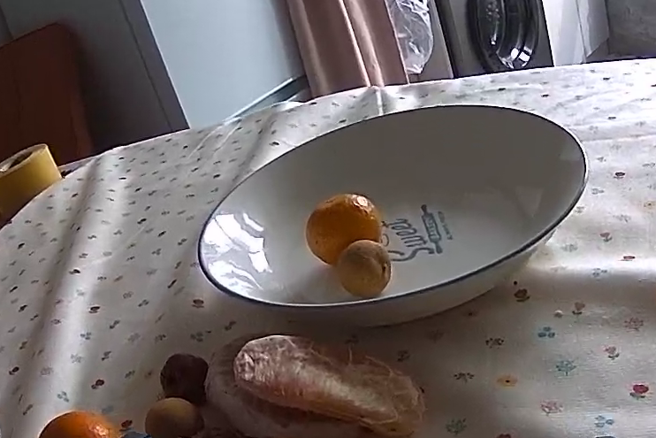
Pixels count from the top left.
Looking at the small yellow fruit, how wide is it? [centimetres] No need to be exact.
3 centimetres
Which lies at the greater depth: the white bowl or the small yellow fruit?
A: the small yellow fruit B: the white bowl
B
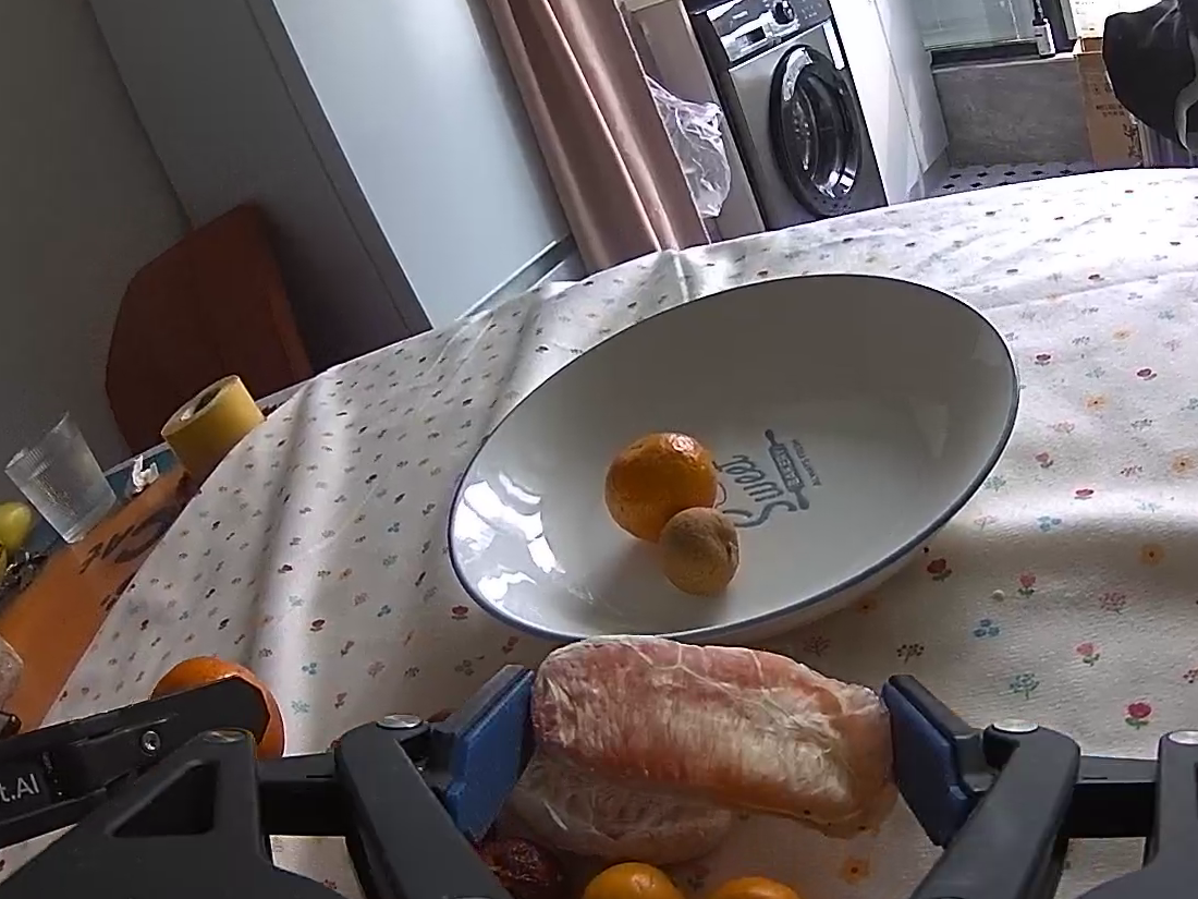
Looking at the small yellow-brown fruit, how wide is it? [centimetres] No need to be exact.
3 centimetres
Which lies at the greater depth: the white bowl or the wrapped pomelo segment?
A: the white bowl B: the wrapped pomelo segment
A
